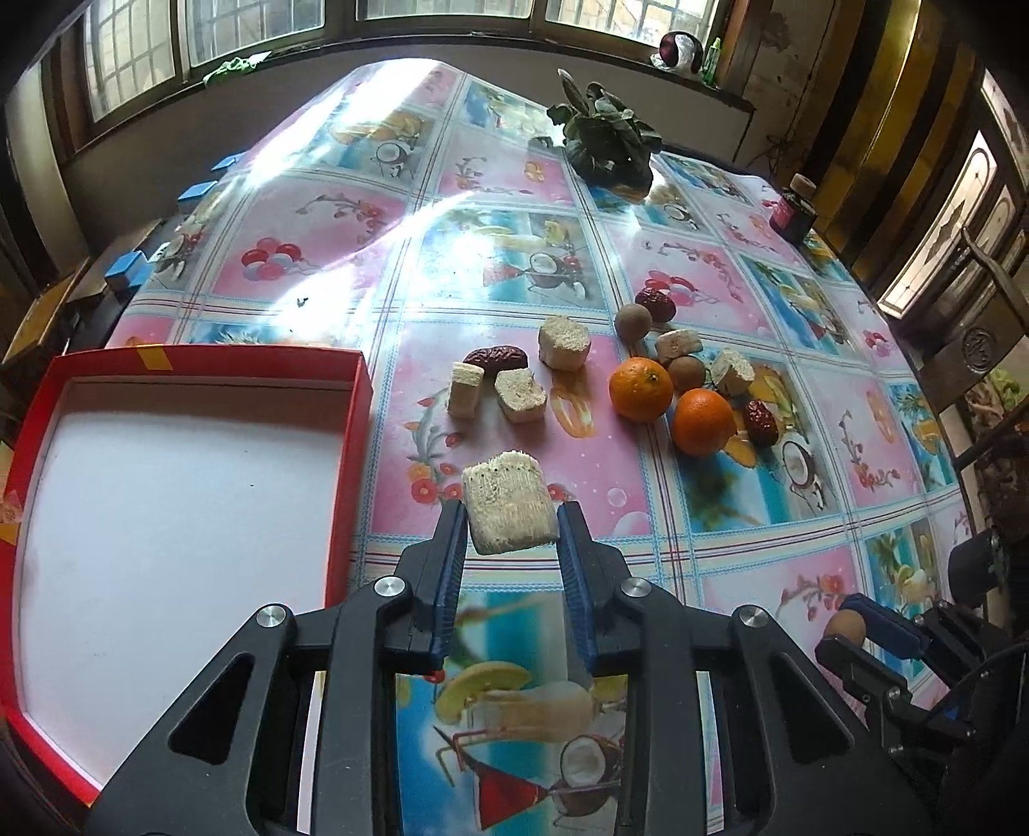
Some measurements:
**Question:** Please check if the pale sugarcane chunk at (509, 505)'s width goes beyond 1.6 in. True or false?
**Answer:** False.

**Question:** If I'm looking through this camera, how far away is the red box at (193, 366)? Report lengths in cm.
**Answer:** The depth is 16.3 cm.

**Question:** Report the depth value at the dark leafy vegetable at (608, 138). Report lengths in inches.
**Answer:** Close to 13.5 in.

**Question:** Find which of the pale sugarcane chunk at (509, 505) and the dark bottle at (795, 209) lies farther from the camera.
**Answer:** That would be the dark bottle.

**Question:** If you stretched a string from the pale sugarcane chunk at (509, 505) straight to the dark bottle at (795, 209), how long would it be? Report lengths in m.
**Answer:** I'd say 0.536 m.

